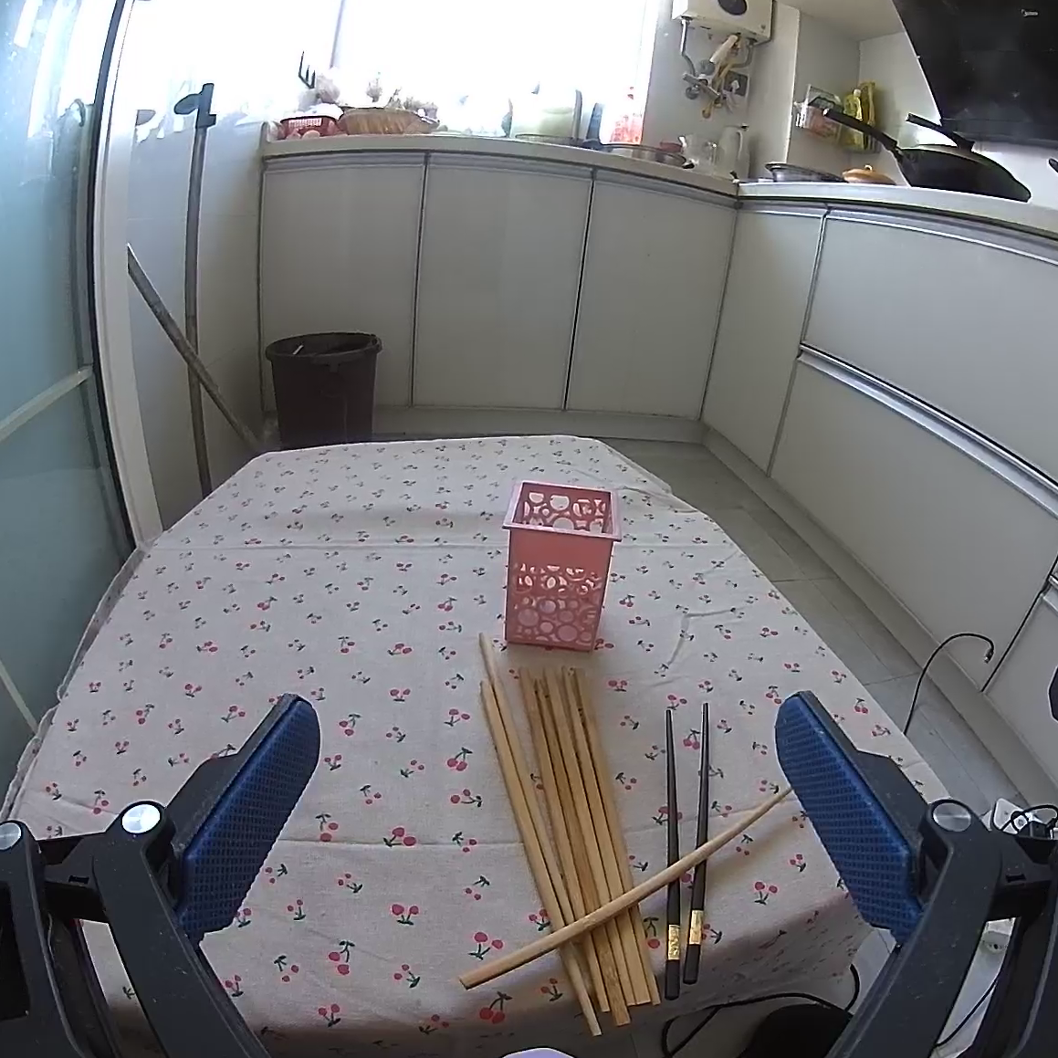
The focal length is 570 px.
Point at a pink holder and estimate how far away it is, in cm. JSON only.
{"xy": [560, 564], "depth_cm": 37.7}
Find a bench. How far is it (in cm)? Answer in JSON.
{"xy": [204, 588], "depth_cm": 42.2}
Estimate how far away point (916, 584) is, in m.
0.805
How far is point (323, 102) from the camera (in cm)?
127.0
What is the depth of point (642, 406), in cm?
151.9
